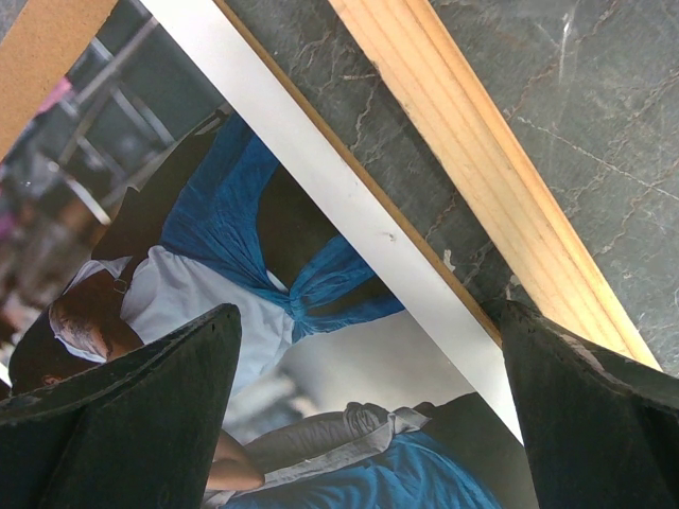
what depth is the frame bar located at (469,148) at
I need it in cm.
11.3
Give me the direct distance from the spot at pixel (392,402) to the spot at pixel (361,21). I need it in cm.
12.4
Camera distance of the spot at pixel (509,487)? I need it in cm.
16.7
